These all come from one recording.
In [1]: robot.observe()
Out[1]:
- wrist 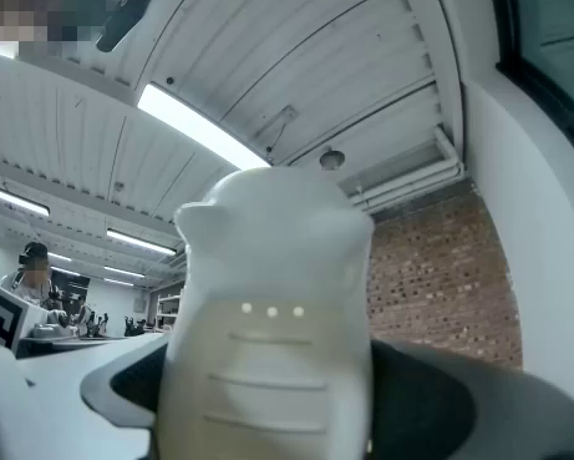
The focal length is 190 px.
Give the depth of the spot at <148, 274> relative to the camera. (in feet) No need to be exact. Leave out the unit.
14
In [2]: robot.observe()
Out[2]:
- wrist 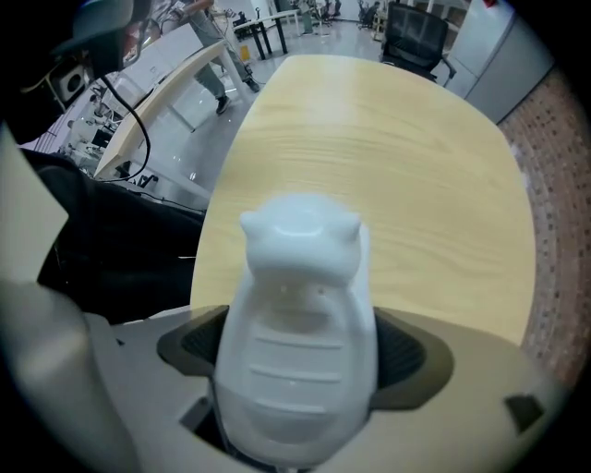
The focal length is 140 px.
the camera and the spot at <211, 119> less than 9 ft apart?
yes
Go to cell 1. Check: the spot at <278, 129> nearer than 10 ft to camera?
yes
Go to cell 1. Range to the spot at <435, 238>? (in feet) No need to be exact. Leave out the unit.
5
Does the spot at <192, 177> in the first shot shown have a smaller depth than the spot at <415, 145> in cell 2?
no
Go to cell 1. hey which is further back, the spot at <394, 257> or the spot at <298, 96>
spot at <394, 257>
